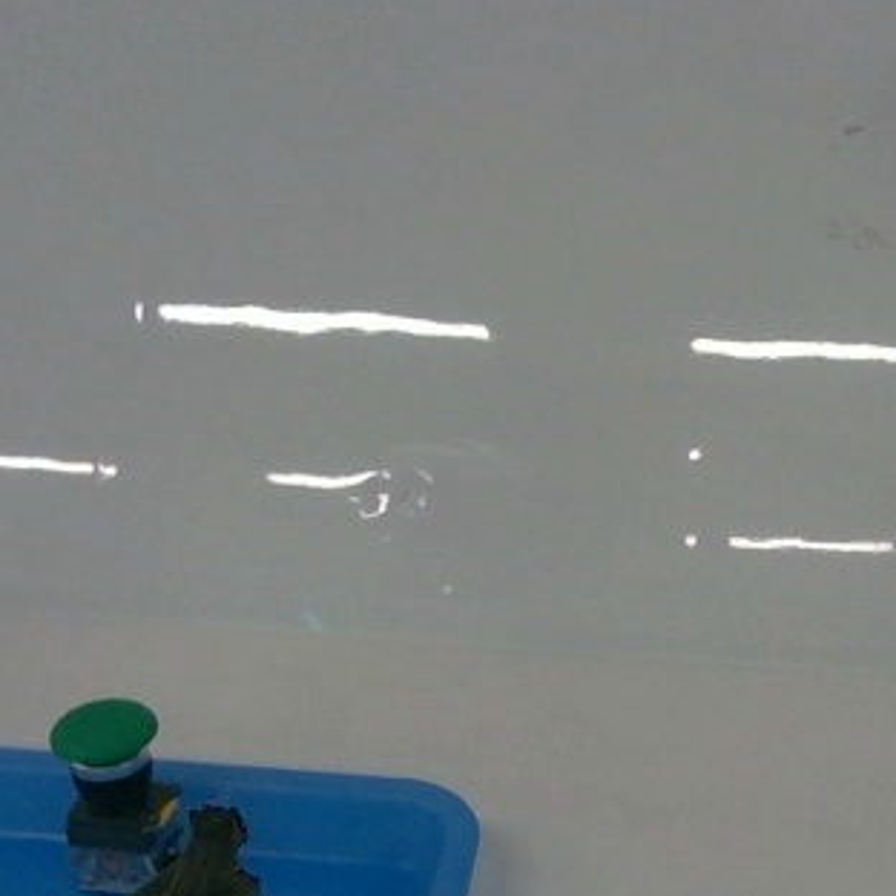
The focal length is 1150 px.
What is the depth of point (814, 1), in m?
0.612
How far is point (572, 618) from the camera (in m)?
0.665
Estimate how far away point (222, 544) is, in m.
0.663
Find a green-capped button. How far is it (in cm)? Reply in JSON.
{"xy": [101, 730], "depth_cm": 42.8}
